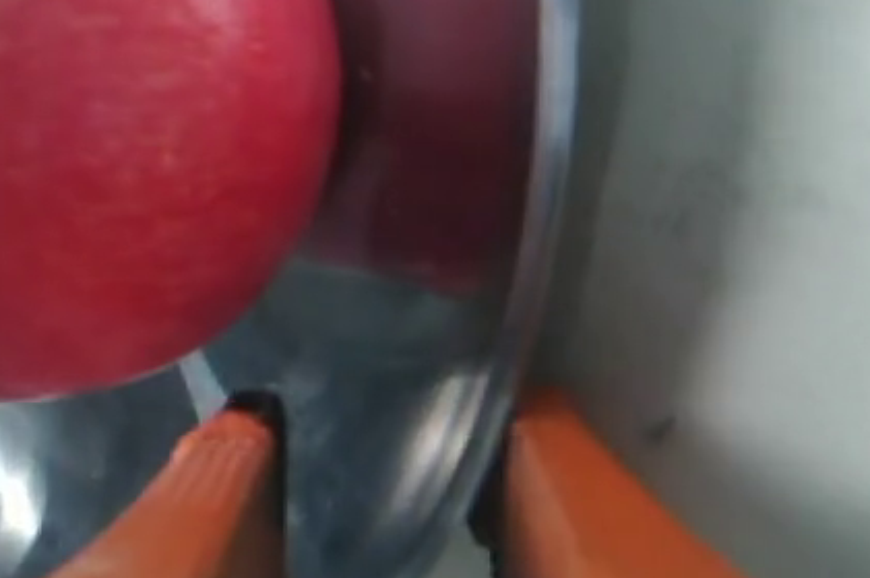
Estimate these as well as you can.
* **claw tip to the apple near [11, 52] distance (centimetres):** 6.2
